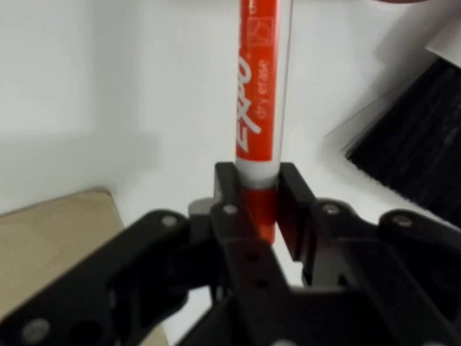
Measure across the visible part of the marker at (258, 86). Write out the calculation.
Physical size ≈ 1.6 cm
Edges: (237, 86), (285, 88)
Size in the image = sqrt((285 - 237)^2 + (88 - 86)^2) = 48 px
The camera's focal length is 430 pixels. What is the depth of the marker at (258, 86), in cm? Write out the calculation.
Distance from the camera = focal length * physical size / size in the image = 430 * 1.6 / 48 = 14.3 cm
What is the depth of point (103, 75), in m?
0.222
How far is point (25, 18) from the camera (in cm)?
21.2
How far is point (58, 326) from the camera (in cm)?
8.3
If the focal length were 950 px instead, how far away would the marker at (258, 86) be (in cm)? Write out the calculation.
Distance from the camera = focal length * physical size / size in the image = 950 * 1.6 / 48 = 31.7 cm
